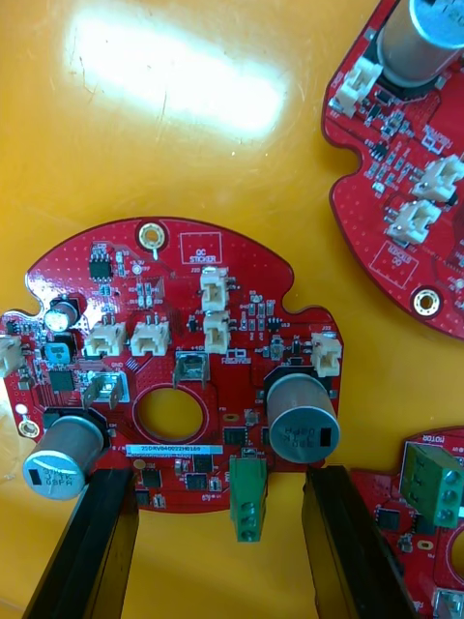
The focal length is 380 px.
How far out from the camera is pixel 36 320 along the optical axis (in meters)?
0.10

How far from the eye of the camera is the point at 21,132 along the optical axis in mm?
100

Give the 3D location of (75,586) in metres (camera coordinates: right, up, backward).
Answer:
(-0.026, -0.052, -0.068)

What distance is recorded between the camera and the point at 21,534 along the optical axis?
125mm

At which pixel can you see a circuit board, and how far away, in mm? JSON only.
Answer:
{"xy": [243, 319], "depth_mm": 94}

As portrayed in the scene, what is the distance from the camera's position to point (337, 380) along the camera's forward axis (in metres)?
0.10

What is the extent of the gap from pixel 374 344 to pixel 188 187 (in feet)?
0.22

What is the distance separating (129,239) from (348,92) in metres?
0.06

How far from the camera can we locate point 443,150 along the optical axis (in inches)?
3.34

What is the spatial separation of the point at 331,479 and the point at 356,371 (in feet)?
0.10

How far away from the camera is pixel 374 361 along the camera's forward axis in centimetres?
10.6

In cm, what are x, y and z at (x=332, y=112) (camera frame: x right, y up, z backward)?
(2.4, 4.1, -8.3)

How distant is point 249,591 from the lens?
124 millimetres

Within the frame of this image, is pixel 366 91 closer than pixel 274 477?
Yes

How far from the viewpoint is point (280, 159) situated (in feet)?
0.32
